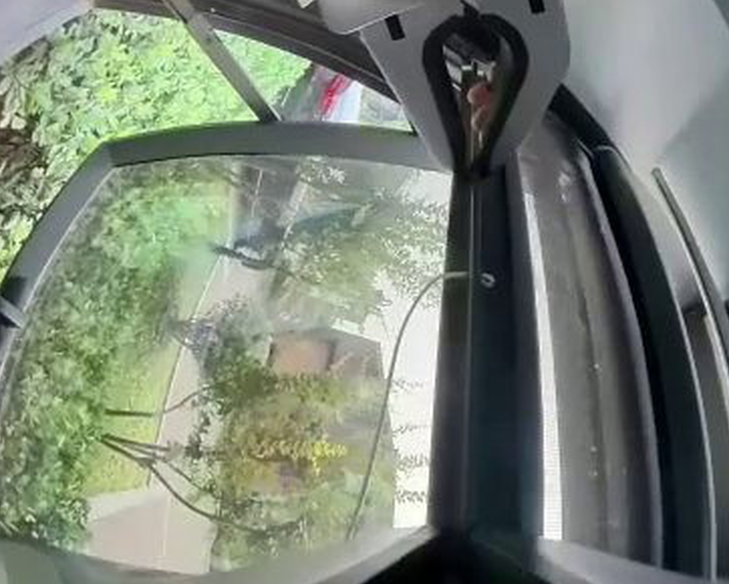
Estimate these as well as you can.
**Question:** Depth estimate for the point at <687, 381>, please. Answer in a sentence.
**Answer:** The estimated depth of the point at <687, 381> from the camera is 16.3cm.

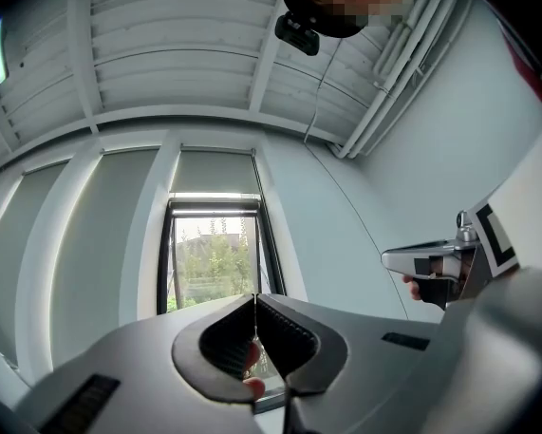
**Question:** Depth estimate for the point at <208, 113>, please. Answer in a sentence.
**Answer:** The estimated depth of the point at <208, 113> from the camera is 111.0cm.

